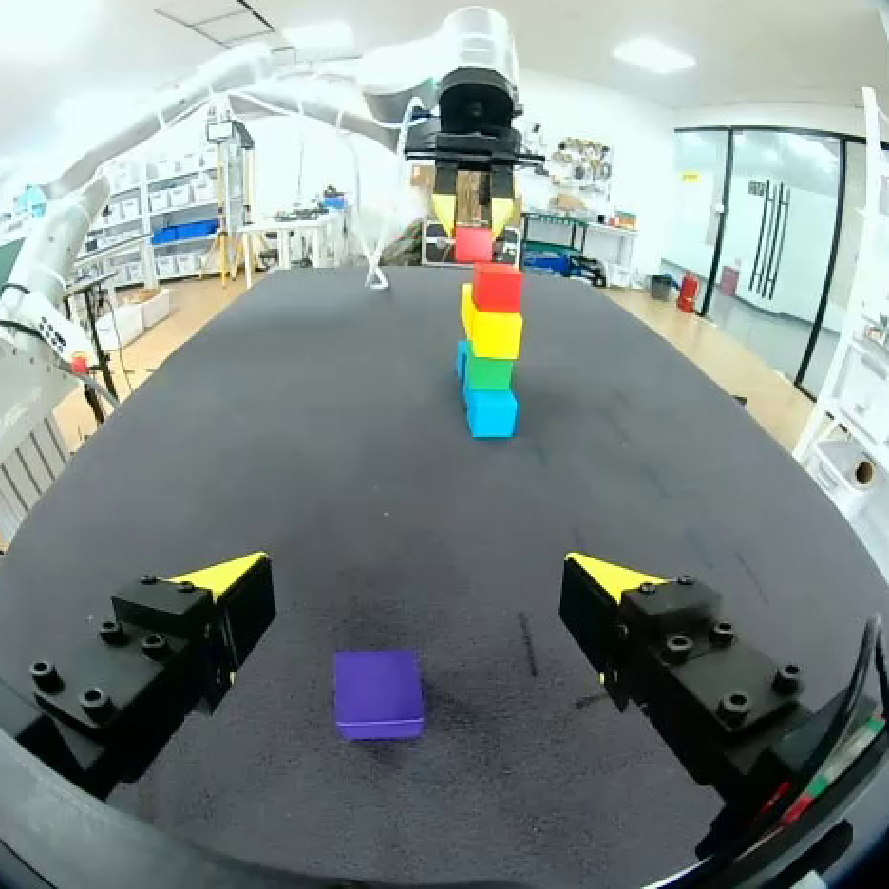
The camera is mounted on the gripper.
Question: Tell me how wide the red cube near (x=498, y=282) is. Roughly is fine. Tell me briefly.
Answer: Maybe 3 cm.

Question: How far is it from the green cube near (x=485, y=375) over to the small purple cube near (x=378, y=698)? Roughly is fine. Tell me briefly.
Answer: 23 cm or so.

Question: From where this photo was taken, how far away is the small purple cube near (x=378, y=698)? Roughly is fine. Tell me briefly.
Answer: It's about 11 cm away.

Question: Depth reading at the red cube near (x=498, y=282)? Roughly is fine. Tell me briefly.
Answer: Roughly 26 cm.

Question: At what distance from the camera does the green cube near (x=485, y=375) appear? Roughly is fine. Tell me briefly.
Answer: Approximately 29 cm.

